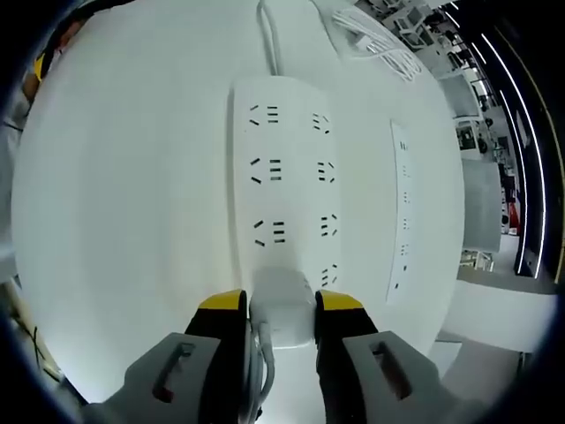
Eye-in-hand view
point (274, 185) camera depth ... 13.7 cm.
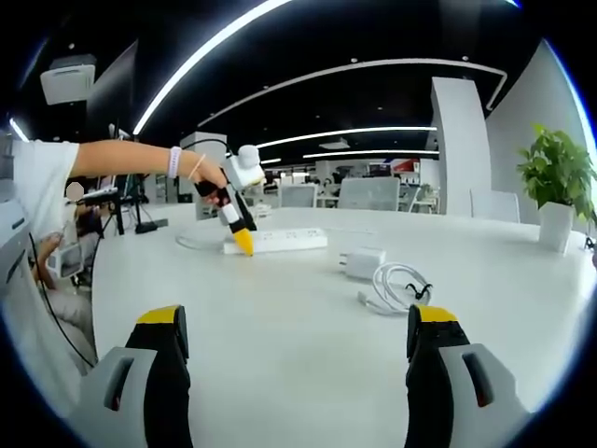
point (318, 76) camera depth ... 242.2 cm.
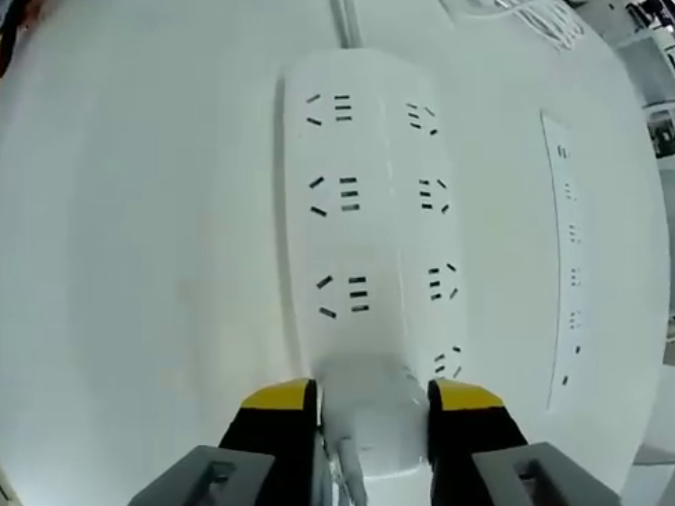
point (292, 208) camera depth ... 14.0 cm.
